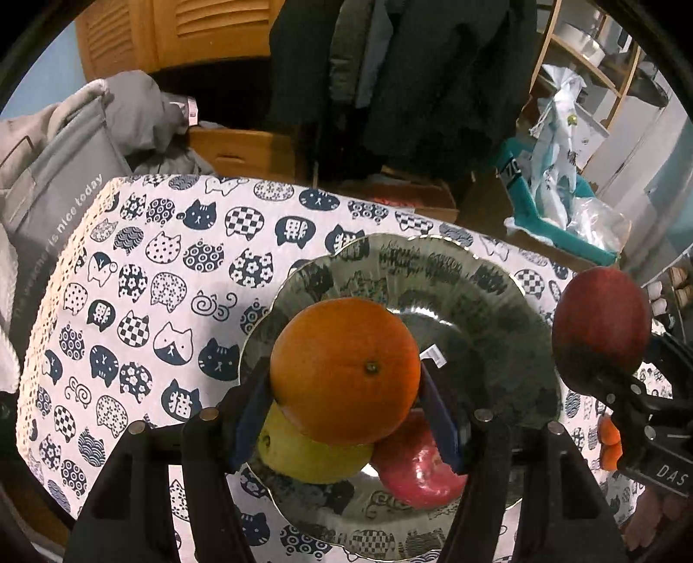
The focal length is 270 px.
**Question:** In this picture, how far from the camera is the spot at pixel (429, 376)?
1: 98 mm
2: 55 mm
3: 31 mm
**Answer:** 1: 98 mm

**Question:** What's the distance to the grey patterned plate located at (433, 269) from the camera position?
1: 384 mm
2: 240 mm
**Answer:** 2: 240 mm

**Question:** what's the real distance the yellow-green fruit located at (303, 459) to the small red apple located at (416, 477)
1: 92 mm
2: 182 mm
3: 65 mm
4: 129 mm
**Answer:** 3: 65 mm

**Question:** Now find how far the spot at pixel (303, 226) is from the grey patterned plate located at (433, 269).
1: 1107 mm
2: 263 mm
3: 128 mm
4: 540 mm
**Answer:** 3: 128 mm

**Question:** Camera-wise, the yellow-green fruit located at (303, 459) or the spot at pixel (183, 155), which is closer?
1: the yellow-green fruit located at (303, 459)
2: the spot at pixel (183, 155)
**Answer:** 1: the yellow-green fruit located at (303, 459)

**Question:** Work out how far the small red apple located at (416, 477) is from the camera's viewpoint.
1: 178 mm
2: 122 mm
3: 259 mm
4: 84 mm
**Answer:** 2: 122 mm

